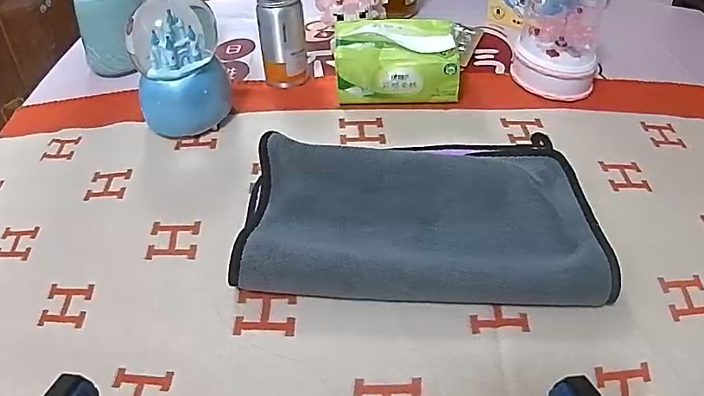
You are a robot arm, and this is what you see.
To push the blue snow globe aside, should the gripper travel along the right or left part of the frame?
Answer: Left
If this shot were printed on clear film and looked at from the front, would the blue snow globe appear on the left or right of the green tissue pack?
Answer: Left
